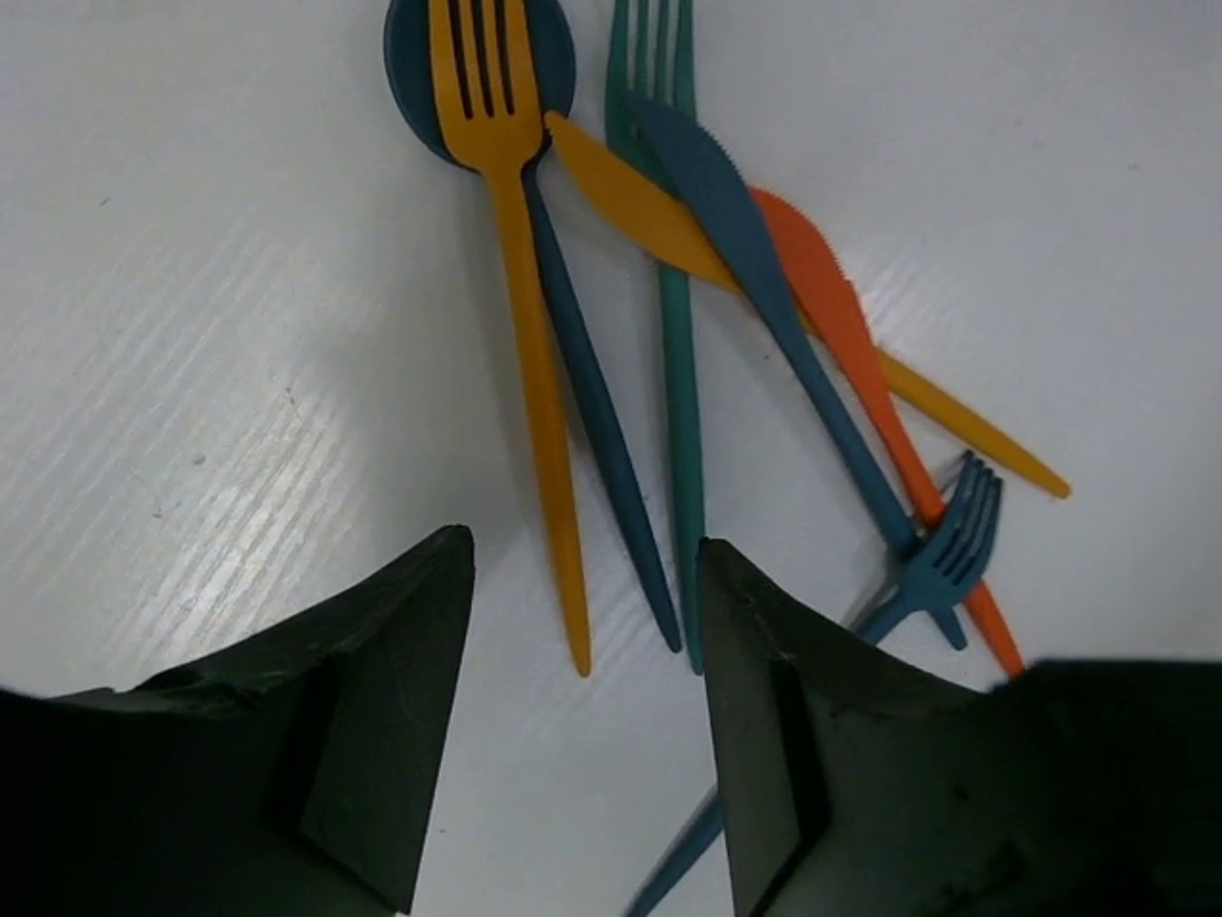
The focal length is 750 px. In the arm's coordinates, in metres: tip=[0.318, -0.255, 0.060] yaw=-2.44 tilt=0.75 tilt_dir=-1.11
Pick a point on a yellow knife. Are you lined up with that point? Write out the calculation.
Yellow knife: pixel (631, 191)
Where the gripper would land if lowered vertically: (552, 506)
Offset right in the picture ≈ 0.017 m
Offset up in the picture ≈ 0.075 m
Picture right, in the arm's axes = (cos(yaw), sin(yaw)) = (cos(-2.44), sin(-2.44)) = (-0.764, -0.645)
Picture up, in the arm's axes = (-sin(yaw), cos(yaw)) = (0.645, -0.764)
Move = offset right × picture right + offset up × picture up = 0.017 × (-0.764, -0.645) + 0.075 × (0.645, -0.764) = (0.035, -0.068) m
Goal = tip + move = (0.318, -0.255) + (0.035, -0.068) = (0.353, -0.323) m
Distance to move = √(0.035² + (-0.068)²) = 0.076 m
Lined up (within 0.02 m)? 0.076 ≥ 0.02, so no
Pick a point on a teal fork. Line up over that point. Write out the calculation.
Teal fork: pixel (673, 383)
Where the gripper would land if lowered vertically: (552, 506)
Offset right in the picture ≈ 0.031 m
Offset up in the picture ≈ 0.030 m
Picture right, in the arm's axes = (cos(yaw), sin(yaw)) = (cos(-2.44), sin(-2.44)) = (-0.764, -0.645)
Picture up, in the arm's axes = (-sin(yaw), cos(yaw)) = (0.645, -0.764)
Move = offset right × picture right + offset up × picture up = 0.031 × (-0.764, -0.645) + 0.030 × (0.645, -0.764) = (-0.004, -0.043) m
Goal = tip + move = (0.318, -0.255) + (-0.004, -0.043) = (0.314, -0.298) m
Distance to move = √((-0.004)² + (-0.043)²) = 0.043 m
Lined up before moving (within 0.02 m)? 0.043 ≥ 0.02, so no
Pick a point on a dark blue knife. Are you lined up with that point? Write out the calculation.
Dark blue knife: pixel (762, 289)
Where the gripper would land if lowered vertically: (552, 506)
Offset right in the picture ≈ 0.051 m
Offset up in the picture ≈ 0.054 m
Picture right, in the arm's axes = (cos(yaw), sin(yaw)) = (cos(-2.44), sin(-2.44)) = (-0.764, -0.645)
Picture up, in the arm's axes = (-sin(yaw), cos(yaw)) = (0.645, -0.764)
Move = offset right × picture right + offset up × picture up = 0.051 × (-0.764, -0.645) + 0.054 × (0.645, -0.764) = (-0.004, -0.074) m
Goal = tip + move = (0.318, -0.255) + (-0.004, -0.074) = (0.314, -0.329) m
Distance to move = √((-0.004)² + (-0.074)²) = 0.074 m
Lined up (within 0.02 m)? 0.074 ≥ 0.02, so no
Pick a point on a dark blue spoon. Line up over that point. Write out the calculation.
Dark blue spoon: pixel (596, 440)
Where the gripper would land if lowered vertically: (552, 506)
Offset right in the picture ≈ 0.011 m
Offset up in the picture ≈ 0.017 m
Picture right, in the arm's axes = (cos(yaw), sin(yaw)) = (cos(-2.44), sin(-2.44)) = (-0.764, -0.645)
Picture up, in the arm's axes = (-sin(yaw), cos(yaw)) = (0.645, -0.764)
Move = offset right × picture right + offset up × picture up = 0.011 × (-0.764, -0.645) + 0.017 × (0.645, -0.764) = (0.003, -0.020) m
Goal = tip + move = (0.318, -0.255) + (0.003, -0.020) = (0.321, -0.275) m
Distance to move = √(0.003² + (-0.020)²) = 0.02022 m
Lined up before moving (within 0.02 m)? 0.02022 ≥ 0.02, so no
